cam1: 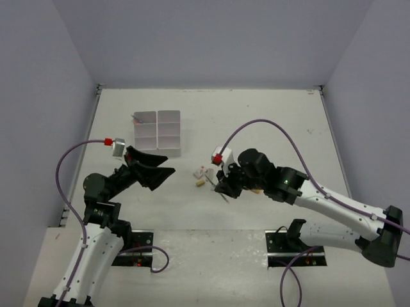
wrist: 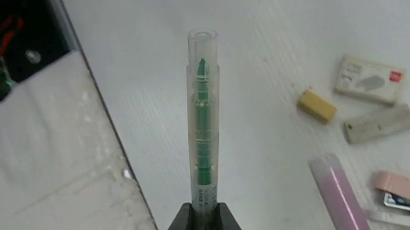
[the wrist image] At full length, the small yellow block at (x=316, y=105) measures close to thirty-three millimetres.
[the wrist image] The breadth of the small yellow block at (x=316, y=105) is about nineteen millimetres.
